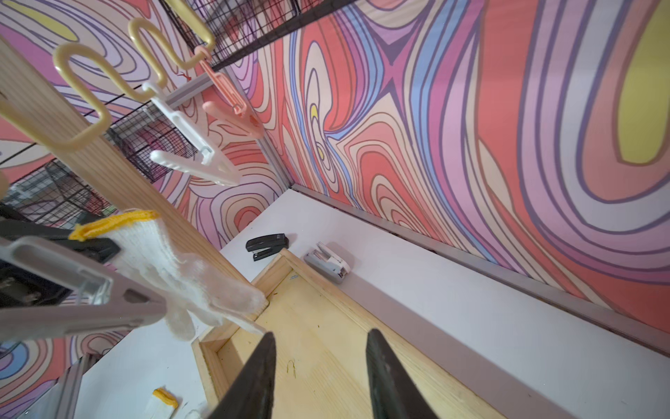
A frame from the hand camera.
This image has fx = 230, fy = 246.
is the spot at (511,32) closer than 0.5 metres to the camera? Yep.
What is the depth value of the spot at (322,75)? Around 0.428 metres.
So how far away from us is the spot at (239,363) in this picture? Around 0.420 metres.
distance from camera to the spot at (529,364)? Around 0.272 metres.
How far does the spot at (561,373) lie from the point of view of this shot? Around 0.256 metres.
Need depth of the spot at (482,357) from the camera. Around 0.292 metres.
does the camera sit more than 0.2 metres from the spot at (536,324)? Yep.
